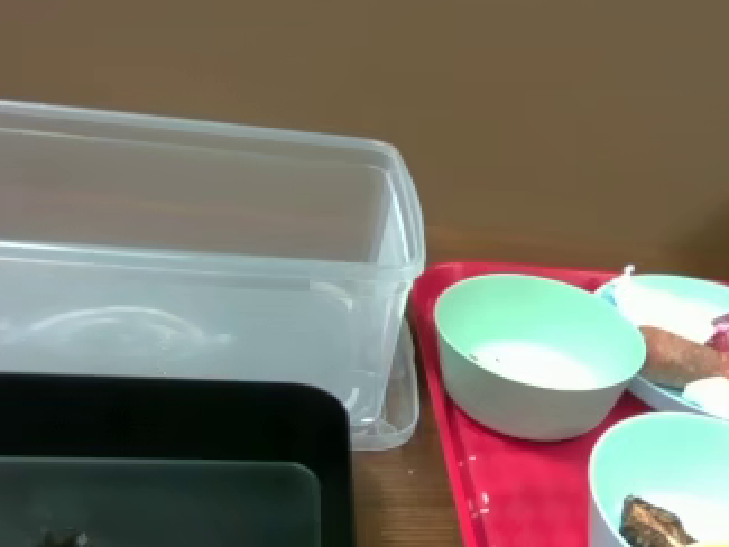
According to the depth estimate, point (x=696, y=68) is 56.7 cm from the camera.
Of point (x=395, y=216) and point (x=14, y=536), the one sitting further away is point (x=395, y=216).
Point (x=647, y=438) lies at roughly 33.2 cm from the camera.
